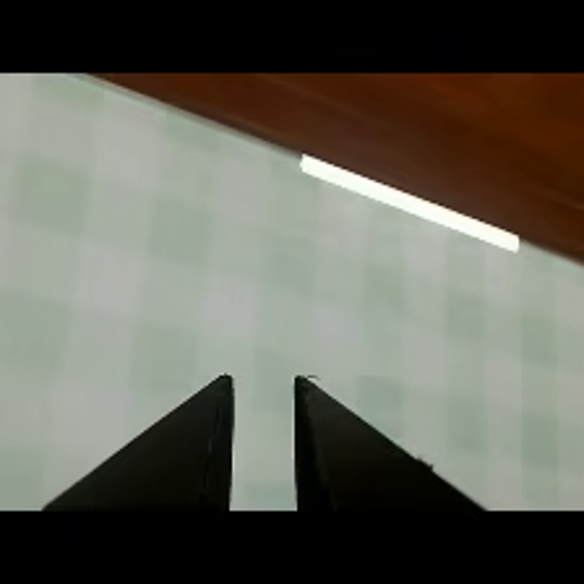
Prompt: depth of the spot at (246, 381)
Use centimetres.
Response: Approximately 39 cm.

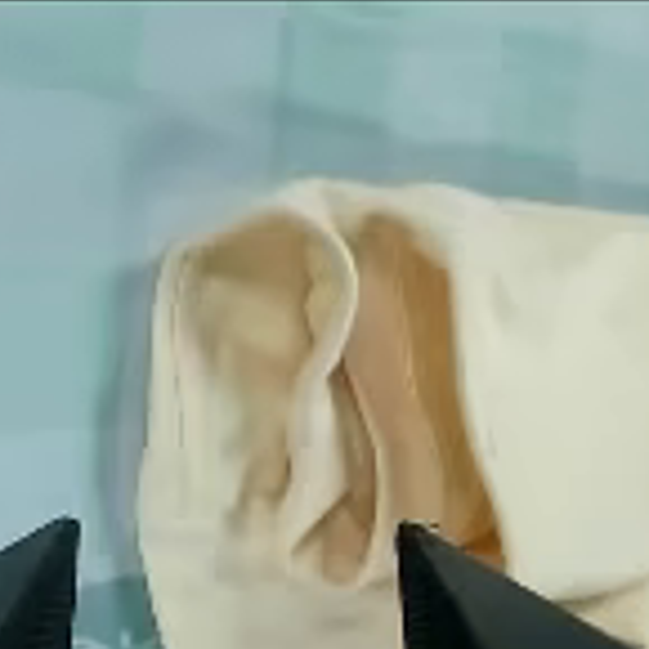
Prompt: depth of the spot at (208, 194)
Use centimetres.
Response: Approximately 26 cm.

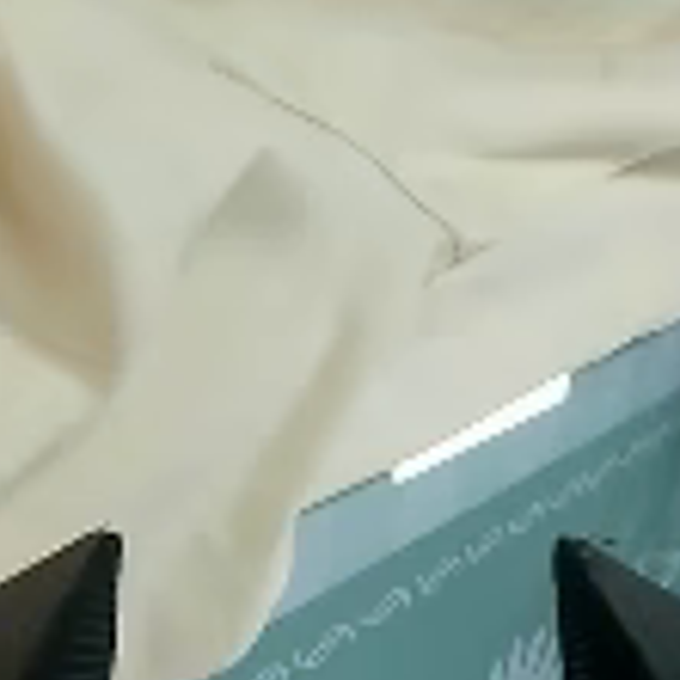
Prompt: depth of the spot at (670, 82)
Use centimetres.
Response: Approximately 47 cm.

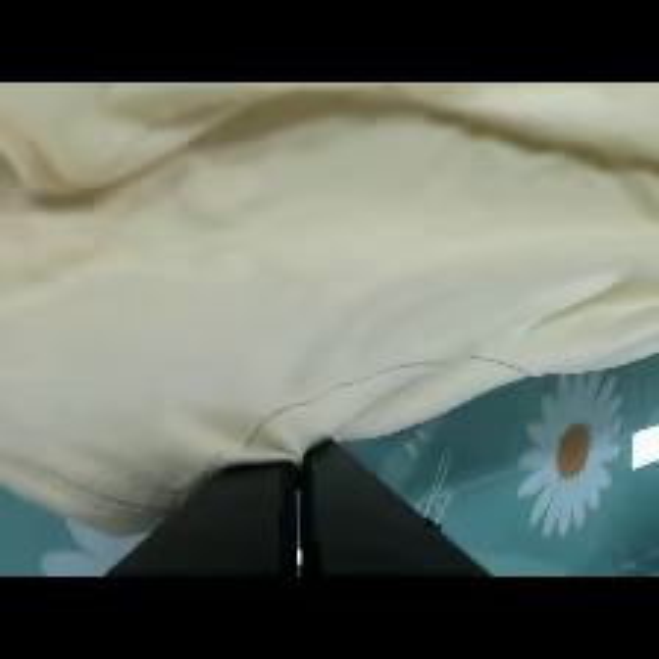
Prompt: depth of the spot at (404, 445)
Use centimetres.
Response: Approximately 41 cm.

